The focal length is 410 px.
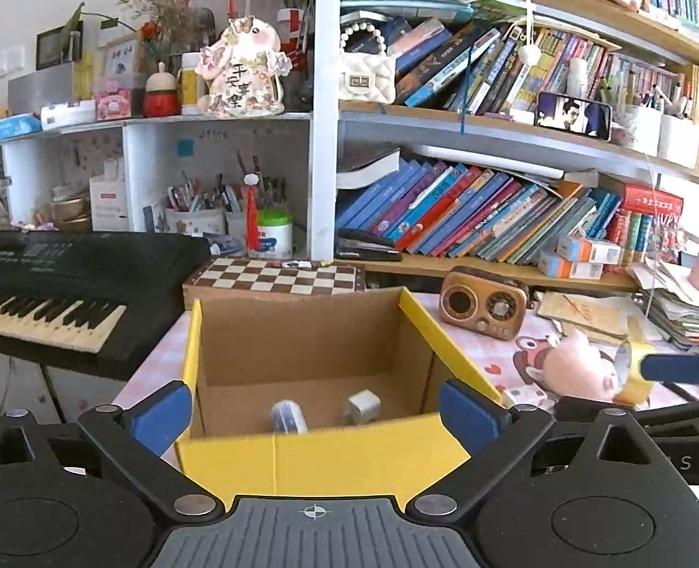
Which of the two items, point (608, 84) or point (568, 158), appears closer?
point (608, 84)

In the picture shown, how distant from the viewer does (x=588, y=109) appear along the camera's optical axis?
0.642 meters

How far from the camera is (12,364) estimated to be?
930 mm

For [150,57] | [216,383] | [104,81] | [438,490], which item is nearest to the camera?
[438,490]

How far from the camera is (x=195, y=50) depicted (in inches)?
27.88

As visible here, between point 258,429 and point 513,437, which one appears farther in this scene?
point 258,429

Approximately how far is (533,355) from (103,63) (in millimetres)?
1185

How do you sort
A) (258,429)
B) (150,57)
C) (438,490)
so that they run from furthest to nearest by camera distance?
1. (150,57)
2. (258,429)
3. (438,490)

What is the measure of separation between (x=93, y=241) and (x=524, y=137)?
91.7cm

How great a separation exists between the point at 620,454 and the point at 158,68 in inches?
34.27

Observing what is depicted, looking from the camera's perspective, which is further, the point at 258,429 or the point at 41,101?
the point at 41,101

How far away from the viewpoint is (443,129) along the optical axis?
0.780 meters

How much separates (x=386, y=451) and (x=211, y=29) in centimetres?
87.6

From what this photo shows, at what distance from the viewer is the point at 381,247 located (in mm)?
788

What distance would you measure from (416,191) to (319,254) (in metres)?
0.227

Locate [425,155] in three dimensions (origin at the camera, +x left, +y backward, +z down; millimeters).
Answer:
(-143, -731, -237)

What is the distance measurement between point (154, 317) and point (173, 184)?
0.478 metres

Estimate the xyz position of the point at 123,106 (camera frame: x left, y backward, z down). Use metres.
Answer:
(0.460, -0.701, -0.372)

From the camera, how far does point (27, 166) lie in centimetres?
80.8

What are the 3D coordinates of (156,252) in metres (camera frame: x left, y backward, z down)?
(0.354, -0.699, -0.058)

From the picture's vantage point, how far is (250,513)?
0.057m

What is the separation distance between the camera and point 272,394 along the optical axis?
46.0cm

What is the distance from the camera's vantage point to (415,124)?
0.770 metres
